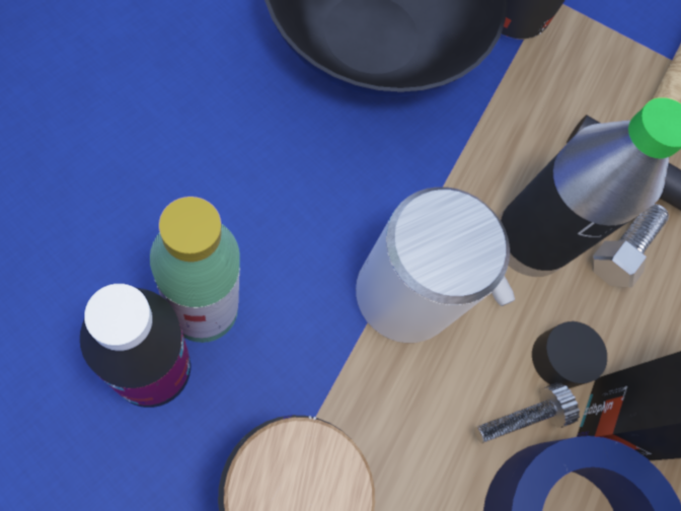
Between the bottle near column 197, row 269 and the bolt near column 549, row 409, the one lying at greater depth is the bolt.
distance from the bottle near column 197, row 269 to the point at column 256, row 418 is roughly 15.0 centimeters
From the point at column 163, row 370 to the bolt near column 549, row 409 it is 26.4 centimeters.
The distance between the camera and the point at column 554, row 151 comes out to 55.4 centimeters.
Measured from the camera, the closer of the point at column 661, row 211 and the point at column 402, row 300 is the point at column 402, row 300.
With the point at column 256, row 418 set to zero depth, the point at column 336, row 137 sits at 8.4 centimeters.
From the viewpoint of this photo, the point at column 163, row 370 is 35.0 centimeters away.
